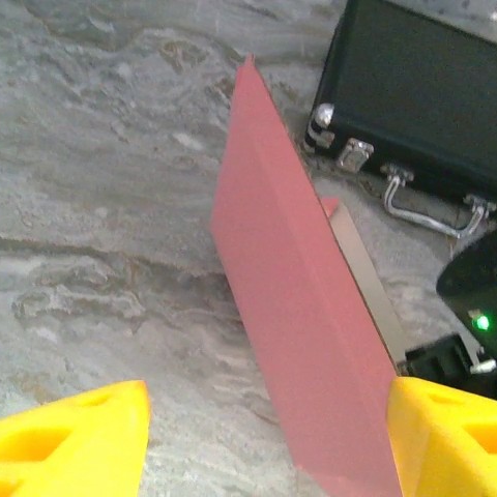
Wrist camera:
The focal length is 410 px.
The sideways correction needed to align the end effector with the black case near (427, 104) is 16cm to the right.
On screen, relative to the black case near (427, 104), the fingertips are lower.
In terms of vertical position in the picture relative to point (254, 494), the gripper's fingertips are further up.
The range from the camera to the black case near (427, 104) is 41cm.
